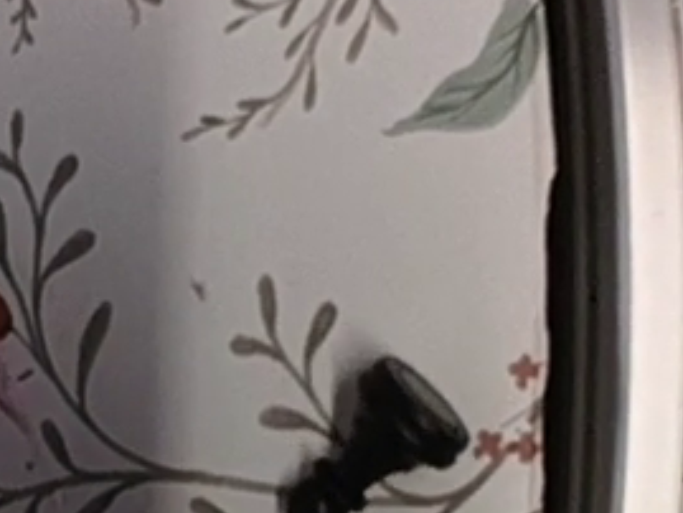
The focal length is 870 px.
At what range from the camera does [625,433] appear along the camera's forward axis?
4.36 inches

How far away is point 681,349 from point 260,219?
60 millimetres

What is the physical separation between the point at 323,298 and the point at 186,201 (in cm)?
2.2

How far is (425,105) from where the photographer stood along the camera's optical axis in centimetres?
11.5

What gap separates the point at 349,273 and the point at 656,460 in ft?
0.16

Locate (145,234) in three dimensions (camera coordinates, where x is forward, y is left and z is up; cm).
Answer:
(11.3, 2.6, 0.3)

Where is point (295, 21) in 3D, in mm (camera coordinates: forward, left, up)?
(115, 6, 32)

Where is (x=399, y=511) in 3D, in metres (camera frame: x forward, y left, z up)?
(0.110, -0.008, -0.033)

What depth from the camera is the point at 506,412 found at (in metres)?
0.11

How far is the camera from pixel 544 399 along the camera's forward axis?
112 millimetres

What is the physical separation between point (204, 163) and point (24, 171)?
25 millimetres

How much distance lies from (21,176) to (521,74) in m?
0.07

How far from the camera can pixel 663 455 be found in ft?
0.36

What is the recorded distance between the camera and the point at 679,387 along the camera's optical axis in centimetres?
11.2

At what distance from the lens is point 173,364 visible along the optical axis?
0.365 ft

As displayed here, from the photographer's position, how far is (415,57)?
115mm

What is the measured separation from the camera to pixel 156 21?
11.5cm
